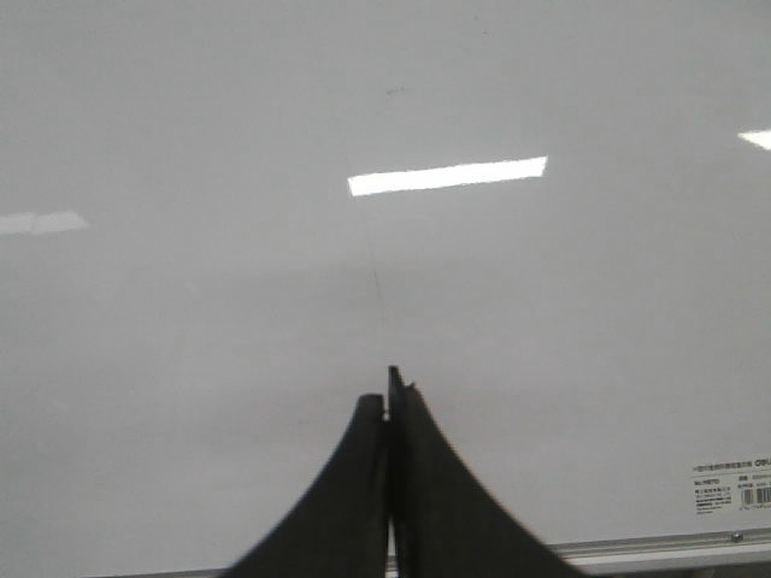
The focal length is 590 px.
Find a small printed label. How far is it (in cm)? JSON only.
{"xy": [735, 488], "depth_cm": 31.0}
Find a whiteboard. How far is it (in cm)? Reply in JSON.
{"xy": [182, 361], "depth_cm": 32.0}
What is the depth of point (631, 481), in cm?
31.5
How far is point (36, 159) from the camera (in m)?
0.322
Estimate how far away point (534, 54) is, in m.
0.297
